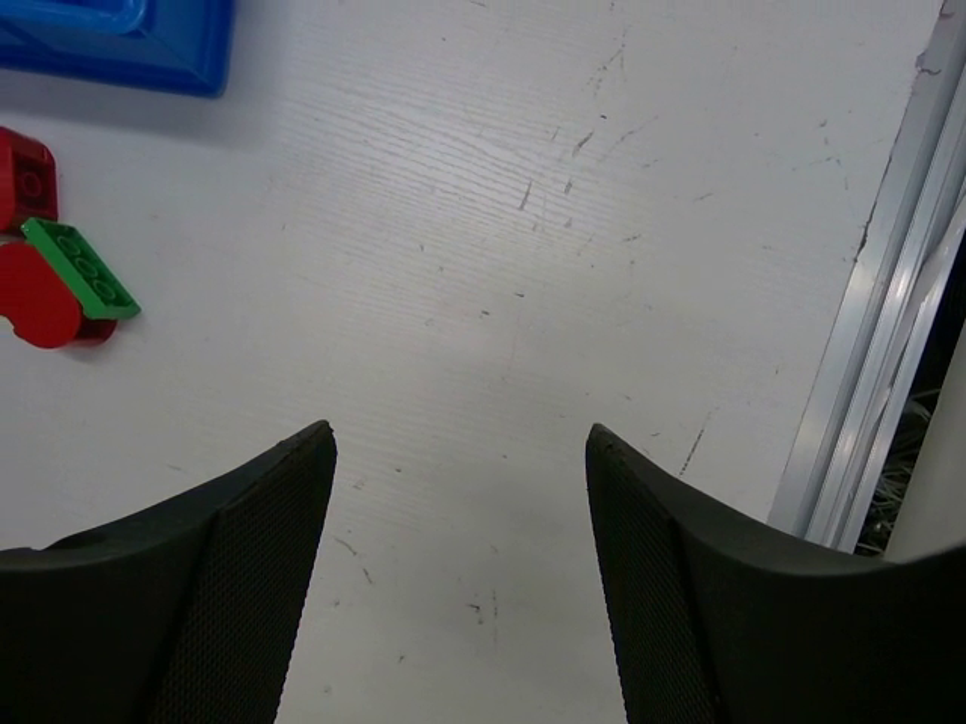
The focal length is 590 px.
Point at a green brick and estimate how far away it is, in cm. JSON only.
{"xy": [106, 300], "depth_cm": 32.4}
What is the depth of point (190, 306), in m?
0.35
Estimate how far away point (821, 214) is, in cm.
32.7
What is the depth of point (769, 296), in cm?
33.1
